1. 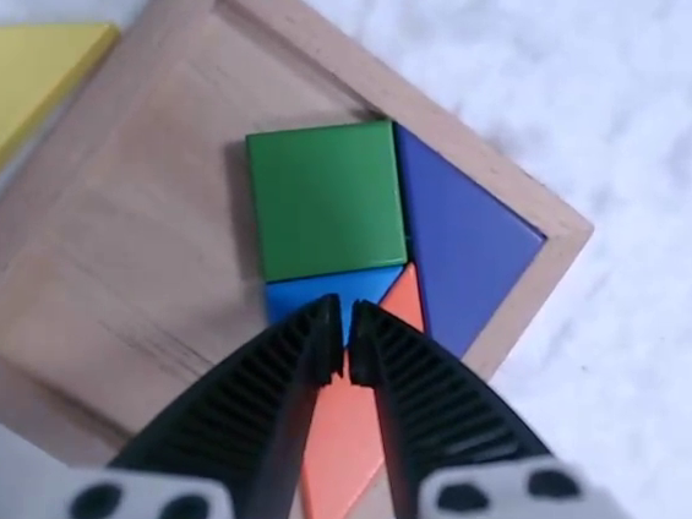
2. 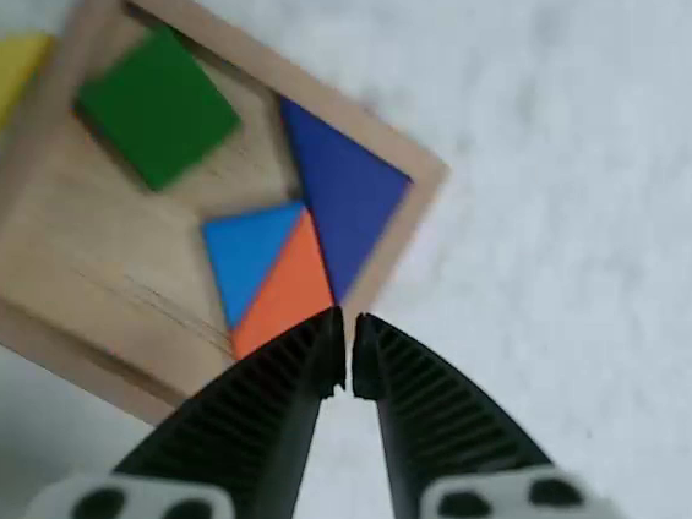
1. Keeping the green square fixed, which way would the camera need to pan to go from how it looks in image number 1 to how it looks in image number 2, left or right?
right
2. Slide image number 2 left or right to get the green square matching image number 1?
right
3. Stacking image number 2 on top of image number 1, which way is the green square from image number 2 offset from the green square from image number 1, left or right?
left
